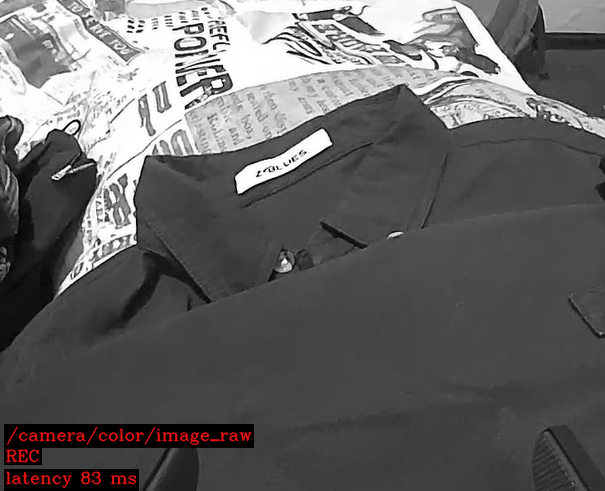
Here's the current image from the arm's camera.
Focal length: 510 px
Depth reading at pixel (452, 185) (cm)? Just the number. 27.2
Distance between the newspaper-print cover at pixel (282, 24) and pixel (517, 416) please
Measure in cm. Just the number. 59.6
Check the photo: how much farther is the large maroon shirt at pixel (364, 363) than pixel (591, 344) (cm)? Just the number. 3.3
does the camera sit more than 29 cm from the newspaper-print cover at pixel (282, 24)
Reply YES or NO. YES
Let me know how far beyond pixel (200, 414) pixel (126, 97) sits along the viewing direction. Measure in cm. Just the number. 22.3
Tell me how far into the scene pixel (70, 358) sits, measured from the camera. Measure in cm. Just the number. 24.5
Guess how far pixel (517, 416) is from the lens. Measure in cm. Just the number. 15.1
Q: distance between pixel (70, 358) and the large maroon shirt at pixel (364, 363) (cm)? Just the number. 15.6
